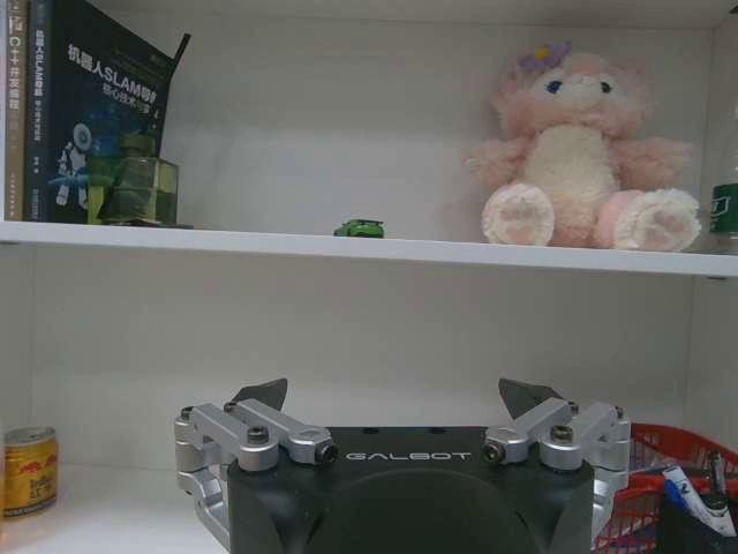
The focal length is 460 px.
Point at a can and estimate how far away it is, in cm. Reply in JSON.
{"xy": [29, 469], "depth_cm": 53.5}
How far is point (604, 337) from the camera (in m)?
0.640
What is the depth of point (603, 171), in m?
0.501
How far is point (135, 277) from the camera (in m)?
0.665
